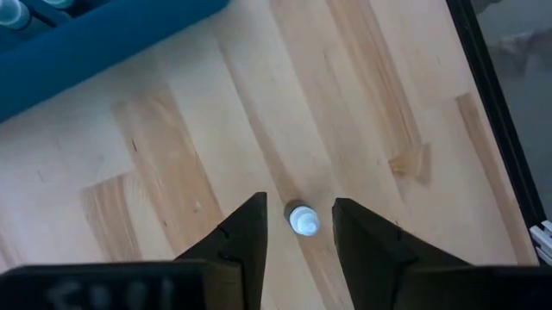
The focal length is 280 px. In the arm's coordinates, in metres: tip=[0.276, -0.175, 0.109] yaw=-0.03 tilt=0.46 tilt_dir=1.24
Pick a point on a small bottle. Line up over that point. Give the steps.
Small bottle: pixel (302, 216)
Where the gripper would land: (273, 195)
Error right in the image ≈ 0.013 m
Error up in the image ≈ -0.012 m
Image right, in the arm's axes = (cos(yaw), sin(yaw)) = (cos(-0.03), sin(-0.03)) = (1.000, -0.030)
Image up, in the arm's axes = (-sin(yaw), cos(yaw)) = (0.030, 1.000)
Move = error right × image right + error up × image up = 0.013 × (1.000, -0.030) + (-0.012) × (0.030, 1.000) = (0.013, -0.012) m
Goal = tip + move = (0.276, -0.175) + (0.013, -0.012) = (0.289, -0.187) m
Distance to move = √(0.013² + (-0.012)²) = 0.018 m
Lined up to begin with (within 0.02 m)? 0.018 < 0.02, so yes
